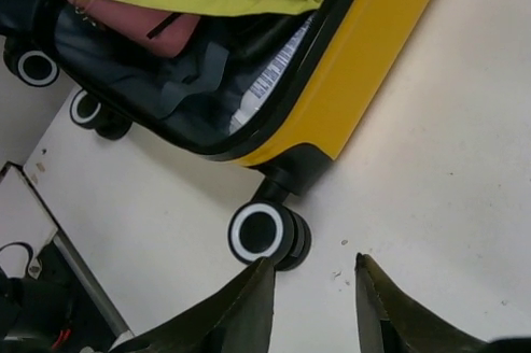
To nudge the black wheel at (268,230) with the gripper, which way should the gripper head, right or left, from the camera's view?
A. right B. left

B

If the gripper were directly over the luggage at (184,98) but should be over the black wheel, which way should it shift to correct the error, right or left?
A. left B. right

B

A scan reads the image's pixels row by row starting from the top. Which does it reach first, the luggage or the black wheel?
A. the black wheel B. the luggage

B

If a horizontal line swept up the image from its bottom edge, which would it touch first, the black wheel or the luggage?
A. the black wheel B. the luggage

A

